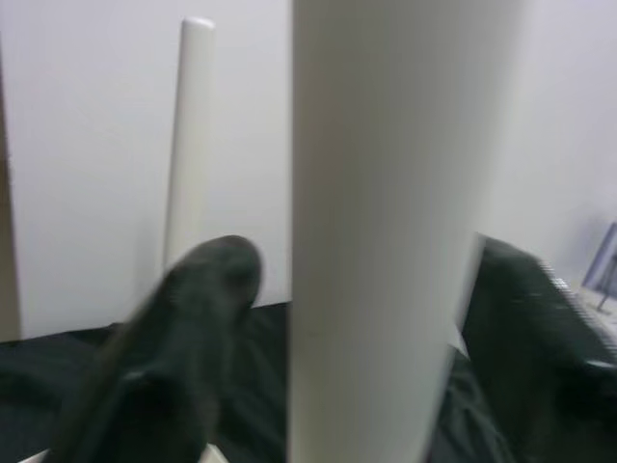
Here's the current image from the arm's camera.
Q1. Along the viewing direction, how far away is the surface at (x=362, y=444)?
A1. 7.3 cm

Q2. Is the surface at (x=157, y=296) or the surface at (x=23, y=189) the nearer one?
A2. the surface at (x=157, y=296)

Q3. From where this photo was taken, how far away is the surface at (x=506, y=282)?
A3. 7.1 cm

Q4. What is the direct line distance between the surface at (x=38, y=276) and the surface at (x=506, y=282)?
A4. 51.0 cm

